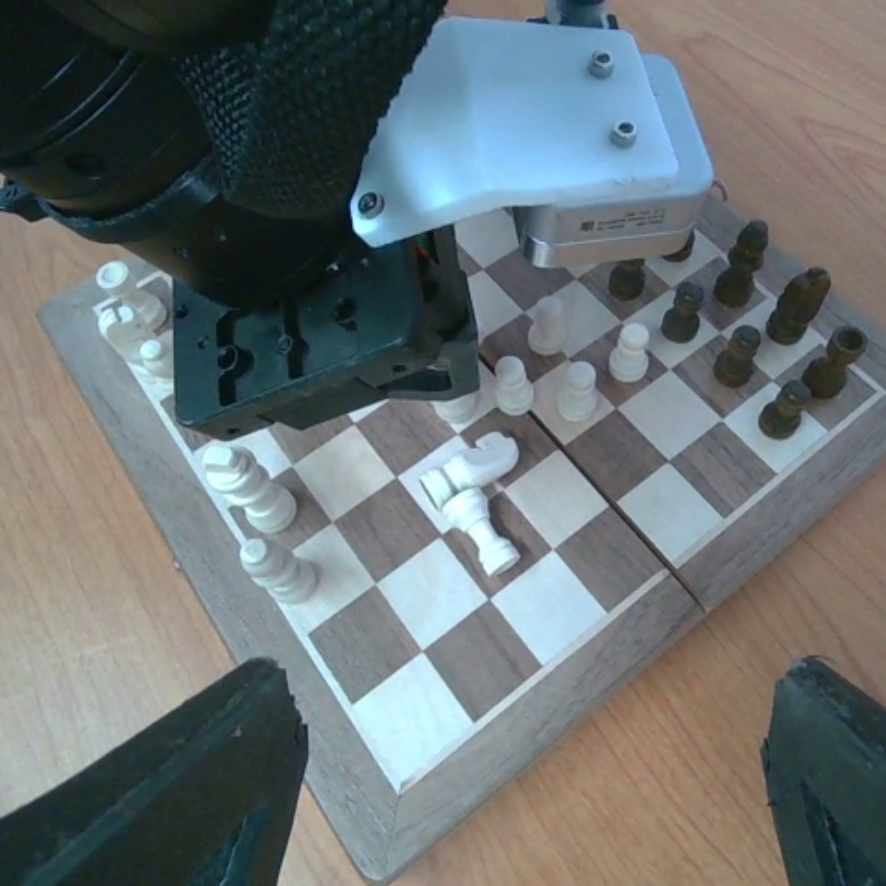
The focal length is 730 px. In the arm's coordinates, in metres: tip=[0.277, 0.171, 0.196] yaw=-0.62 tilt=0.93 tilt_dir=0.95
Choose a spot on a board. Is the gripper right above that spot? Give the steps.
Board: pixel (438, 674)
Going straight down, the gripper lands at: (530, 770)
Offset right in the image ≈ -0.032 m
Offset up in the image ≈ 0.030 m
Image right, in the arm's axes = (cos(yaw), sin(yaw)) = (cos(-0.62), sin(-0.62)) = (0.814, -0.581)
Image up, in the arm's axes = (-sin(yaw), cos(yaw)) = (0.581, 0.814)
Move = offset right · image right + offset up · image up = -0.032 · (0.814, -0.581) + 0.030 · (0.581, 0.814) = (-0.009, 0.043) m
New position = tip + move = (0.277, 0.171) + (-0.009, 0.043) = (0.268, 0.214) m
Length of the move = √((-0.009)² + 0.043²) = 0.044 m
Lined up (within 0.02 m)? 0.044 ≥ 0.02, so no
